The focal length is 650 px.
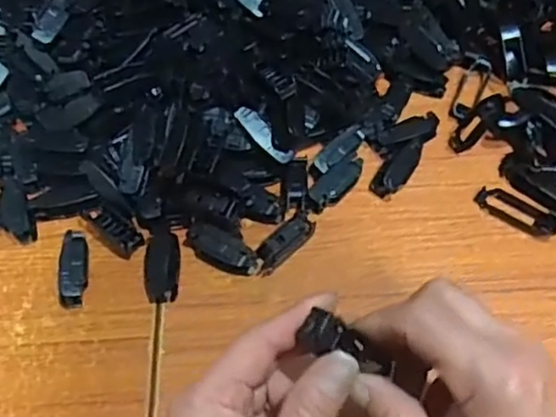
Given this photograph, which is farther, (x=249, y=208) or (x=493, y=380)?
(x=249, y=208)

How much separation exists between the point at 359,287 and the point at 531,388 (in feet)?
0.563

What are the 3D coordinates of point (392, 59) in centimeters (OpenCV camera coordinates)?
(8.7, -11.2, 48.9)

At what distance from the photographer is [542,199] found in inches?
17.45

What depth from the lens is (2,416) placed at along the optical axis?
1.267 ft

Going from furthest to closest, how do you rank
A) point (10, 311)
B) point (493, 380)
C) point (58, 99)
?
point (58, 99), point (10, 311), point (493, 380)

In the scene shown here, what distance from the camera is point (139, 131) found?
1.440 ft

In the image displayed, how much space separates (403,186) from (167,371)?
0.665 feet

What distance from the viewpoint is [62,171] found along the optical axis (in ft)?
1.472

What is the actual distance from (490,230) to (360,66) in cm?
14.9

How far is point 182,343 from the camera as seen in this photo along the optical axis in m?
0.405

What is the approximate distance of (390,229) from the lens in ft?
1.453

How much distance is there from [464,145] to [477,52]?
0.084 m

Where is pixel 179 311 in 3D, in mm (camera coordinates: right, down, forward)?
(-62, 65, 415)

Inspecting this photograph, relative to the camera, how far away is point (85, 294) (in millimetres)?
424

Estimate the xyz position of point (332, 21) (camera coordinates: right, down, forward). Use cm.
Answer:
(4.0, -13.7, 47.5)

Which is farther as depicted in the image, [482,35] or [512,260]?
[482,35]

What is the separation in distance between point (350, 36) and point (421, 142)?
0.324 ft

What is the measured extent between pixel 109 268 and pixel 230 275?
0.081m

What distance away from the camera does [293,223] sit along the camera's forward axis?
1.415 feet

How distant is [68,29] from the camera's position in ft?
1.498

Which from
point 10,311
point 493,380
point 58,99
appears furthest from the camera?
point 58,99

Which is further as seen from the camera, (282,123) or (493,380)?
(282,123)
